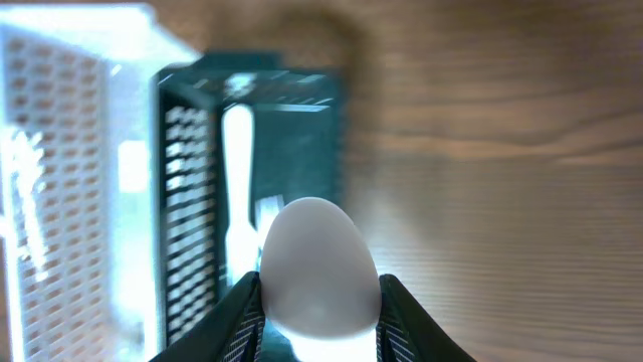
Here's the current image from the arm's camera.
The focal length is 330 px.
**Question:** Estimate the distance between the camera and pixel [325, 269]. [inches] Number only.
**Answer:** 3.5

**Question:** How far away does pixel [558, 53] sit from the point where this was shot in inches? Number only.
**Answer:** 9.8

**Question:** From this vantage point, how far off is pixel [486, 94] in inches? Number only.
**Answer:** 10.3

**Question:** how far pixel [558, 53] from pixel [226, 287]
[inches] Number only.
**Answer:** 13.4

**Question:** What distance is pixel [397, 48] from the camera at in inches? Number only.
**Answer:** 10.5

**Question:** Along the viewing direction, how far away is pixel [226, 287] in inches? Number only.
**Answer:** 12.1

**Question:** Say the depth of pixel [439, 150]. [inches] Number only.
**Answer:** 10.7

